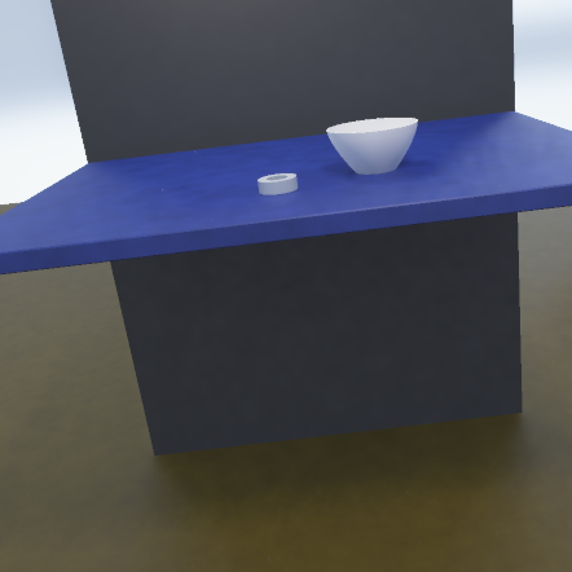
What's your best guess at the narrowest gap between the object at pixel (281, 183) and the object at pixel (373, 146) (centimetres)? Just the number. 8
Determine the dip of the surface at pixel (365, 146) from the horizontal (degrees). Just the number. 65
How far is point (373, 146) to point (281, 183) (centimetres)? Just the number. 15
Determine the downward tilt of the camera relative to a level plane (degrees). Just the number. 20
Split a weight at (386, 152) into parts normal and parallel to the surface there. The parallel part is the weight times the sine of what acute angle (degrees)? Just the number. 60
